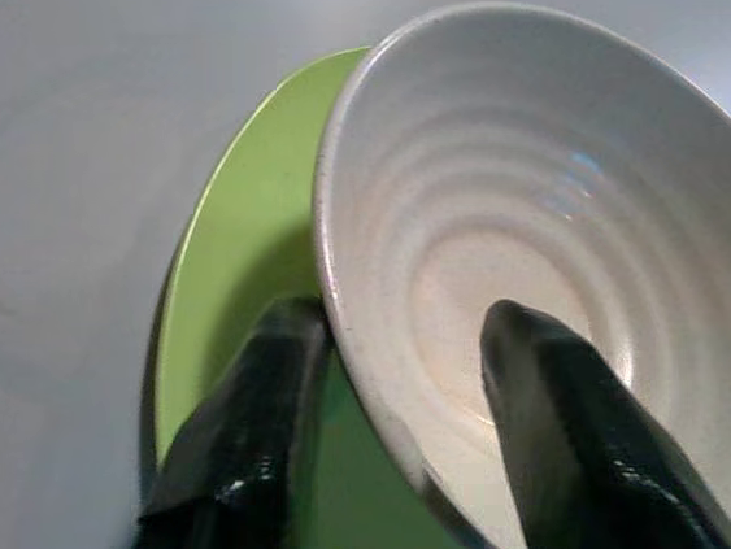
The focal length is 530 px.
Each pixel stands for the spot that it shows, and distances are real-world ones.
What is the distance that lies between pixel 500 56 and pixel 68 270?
119 millimetres

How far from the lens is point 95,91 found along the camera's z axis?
14.4 centimetres

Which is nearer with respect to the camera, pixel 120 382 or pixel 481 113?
pixel 120 382

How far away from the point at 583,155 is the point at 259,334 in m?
0.125

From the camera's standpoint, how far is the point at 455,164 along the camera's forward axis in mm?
155

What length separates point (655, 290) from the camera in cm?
16.9

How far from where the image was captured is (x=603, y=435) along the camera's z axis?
0.064 m

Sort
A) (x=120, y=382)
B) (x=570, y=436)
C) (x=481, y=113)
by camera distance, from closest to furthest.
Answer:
(x=570, y=436) → (x=120, y=382) → (x=481, y=113)

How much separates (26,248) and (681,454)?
132 millimetres

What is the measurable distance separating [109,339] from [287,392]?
6.9 centimetres

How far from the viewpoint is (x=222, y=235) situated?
0.131m

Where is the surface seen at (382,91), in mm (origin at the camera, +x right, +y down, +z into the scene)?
(4, -41, 119)

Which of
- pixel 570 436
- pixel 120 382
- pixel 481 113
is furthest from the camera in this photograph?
pixel 481 113

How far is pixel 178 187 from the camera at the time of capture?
0.139 m

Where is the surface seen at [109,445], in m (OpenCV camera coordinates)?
(-0.054, 0.036, 0.112)

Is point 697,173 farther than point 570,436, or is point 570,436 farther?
point 697,173

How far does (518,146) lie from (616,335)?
6.7 cm

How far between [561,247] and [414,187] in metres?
0.055

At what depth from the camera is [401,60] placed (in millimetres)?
119

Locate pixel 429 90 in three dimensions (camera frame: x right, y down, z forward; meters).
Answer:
(0.016, -0.046, 0.134)

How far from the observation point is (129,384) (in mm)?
117

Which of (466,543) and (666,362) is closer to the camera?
(466,543)

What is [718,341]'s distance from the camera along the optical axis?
0.159 metres
